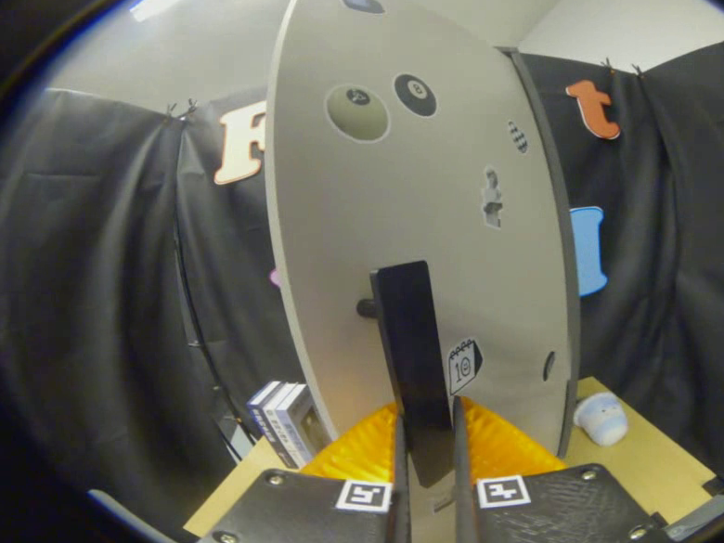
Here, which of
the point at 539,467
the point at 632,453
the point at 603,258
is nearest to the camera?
the point at 539,467

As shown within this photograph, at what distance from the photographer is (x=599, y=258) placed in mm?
282

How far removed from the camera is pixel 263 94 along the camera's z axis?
321mm

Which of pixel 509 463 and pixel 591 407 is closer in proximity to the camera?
pixel 509 463

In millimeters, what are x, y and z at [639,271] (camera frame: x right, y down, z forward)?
(346, -4, 266)

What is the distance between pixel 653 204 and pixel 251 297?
536 millimetres

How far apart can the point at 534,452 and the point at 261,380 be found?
1.190 feet

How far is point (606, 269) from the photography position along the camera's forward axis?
0.282 m

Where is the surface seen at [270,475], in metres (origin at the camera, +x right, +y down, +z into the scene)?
(-0.033, 0.068, 0.069)

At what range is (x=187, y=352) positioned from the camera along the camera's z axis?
352 mm

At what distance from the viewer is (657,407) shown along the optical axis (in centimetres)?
25.1

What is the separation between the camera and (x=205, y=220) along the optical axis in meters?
0.348

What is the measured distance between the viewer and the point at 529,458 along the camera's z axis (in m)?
0.070

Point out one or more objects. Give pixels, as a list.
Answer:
- cabinet door (408, 214)
- tan tabletop (649, 465)

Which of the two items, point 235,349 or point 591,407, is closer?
point 591,407

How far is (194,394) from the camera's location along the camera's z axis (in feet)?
1.163

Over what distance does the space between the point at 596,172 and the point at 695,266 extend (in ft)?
0.681

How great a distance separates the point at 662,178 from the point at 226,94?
62.3 cm
